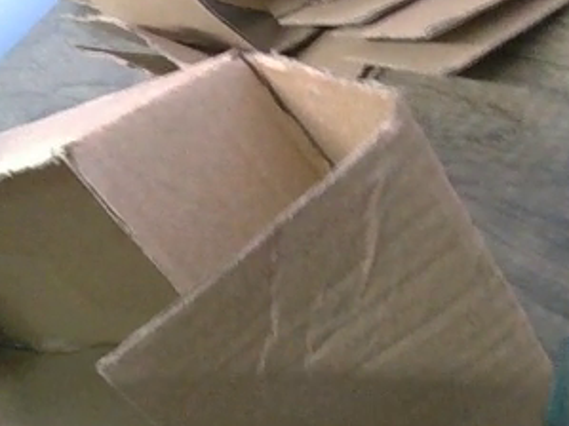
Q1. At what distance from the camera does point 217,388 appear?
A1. about 10.0cm

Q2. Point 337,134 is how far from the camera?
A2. about 13.0cm

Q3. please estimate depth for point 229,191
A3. about 13.0cm

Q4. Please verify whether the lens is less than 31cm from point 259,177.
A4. yes

